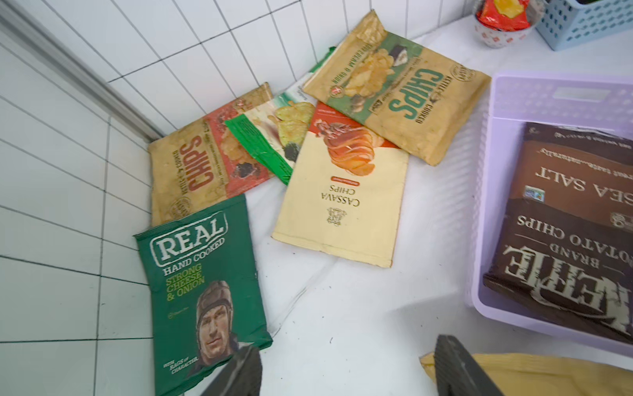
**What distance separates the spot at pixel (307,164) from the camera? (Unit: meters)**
Depth: 0.469 m.

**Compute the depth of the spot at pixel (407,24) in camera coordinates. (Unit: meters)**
Maybe 0.558 m.

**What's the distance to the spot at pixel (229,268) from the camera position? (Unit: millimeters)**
Maybe 426 mm.

